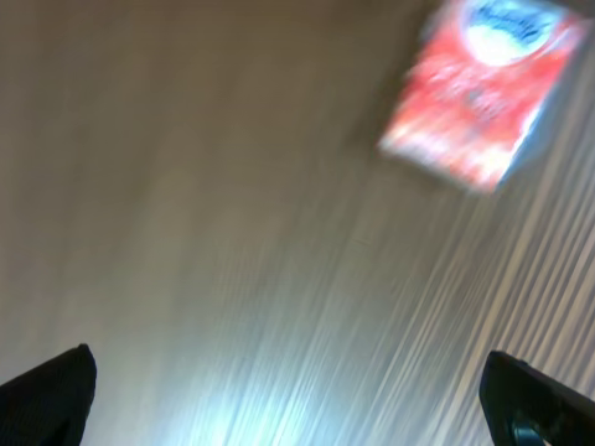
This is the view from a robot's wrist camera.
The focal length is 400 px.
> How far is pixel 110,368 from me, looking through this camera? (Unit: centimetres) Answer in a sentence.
Pixel 110,368 lies at roughly 26.5 centimeters from the camera.
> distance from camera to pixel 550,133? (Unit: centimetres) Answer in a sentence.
From where the picture was taken, pixel 550,133 is about 18.5 centimeters away.
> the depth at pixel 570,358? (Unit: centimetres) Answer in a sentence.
The distance from the camera to pixel 570,358 is 19.8 centimeters.
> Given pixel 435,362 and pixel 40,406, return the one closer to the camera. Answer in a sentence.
From the camera's viewpoint, the closer of pixel 435,362 and pixel 40,406 is pixel 40,406.
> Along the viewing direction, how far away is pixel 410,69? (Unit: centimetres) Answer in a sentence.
Pixel 410,69 has a depth from the camera of 19.5 centimeters.
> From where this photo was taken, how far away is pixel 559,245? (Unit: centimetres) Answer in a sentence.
The estimated depth of pixel 559,245 from the camera is 19.2 centimeters.
